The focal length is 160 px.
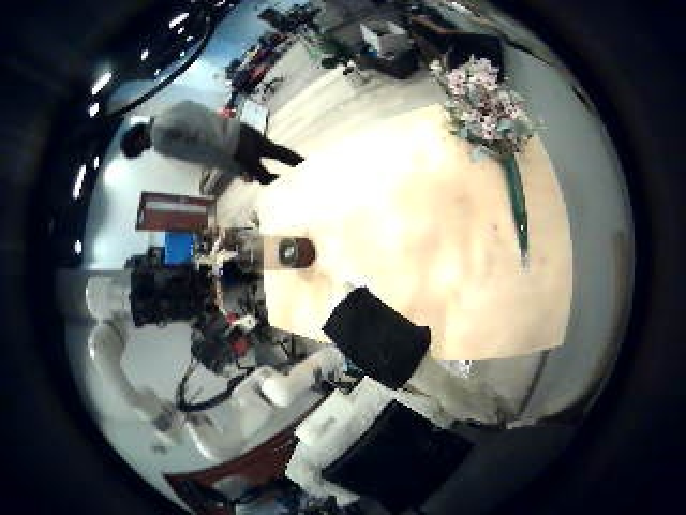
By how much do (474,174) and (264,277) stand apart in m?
0.94

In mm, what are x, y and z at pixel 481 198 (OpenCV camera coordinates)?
(353, -137, 304)

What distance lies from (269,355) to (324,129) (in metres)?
2.34

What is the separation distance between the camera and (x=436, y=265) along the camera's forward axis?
374 mm

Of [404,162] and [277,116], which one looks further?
[277,116]

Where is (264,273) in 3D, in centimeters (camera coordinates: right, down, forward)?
(-38.5, 10.3, 79.7)

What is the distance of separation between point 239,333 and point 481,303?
527 millimetres

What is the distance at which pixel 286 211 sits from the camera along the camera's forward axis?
696 millimetres

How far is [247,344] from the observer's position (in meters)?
1.61

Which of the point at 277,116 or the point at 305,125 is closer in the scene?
the point at 305,125

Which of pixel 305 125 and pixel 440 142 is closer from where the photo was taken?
pixel 440 142

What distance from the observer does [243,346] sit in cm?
157.6

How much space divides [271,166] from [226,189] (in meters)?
1.84

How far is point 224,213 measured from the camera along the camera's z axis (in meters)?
2.99

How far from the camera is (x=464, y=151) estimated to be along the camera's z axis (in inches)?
12.36

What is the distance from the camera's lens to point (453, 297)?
348mm

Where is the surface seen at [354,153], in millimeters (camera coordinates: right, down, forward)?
(55, -345, 501)

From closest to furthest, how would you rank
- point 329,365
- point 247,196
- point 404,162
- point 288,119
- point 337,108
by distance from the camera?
point 404,162
point 329,365
point 337,108
point 288,119
point 247,196

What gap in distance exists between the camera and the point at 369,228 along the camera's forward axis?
0.48m

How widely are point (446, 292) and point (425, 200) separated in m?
0.25

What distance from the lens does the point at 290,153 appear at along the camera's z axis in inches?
46.49

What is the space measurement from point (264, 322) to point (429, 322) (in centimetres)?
228.2

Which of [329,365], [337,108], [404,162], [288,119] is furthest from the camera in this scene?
[288,119]
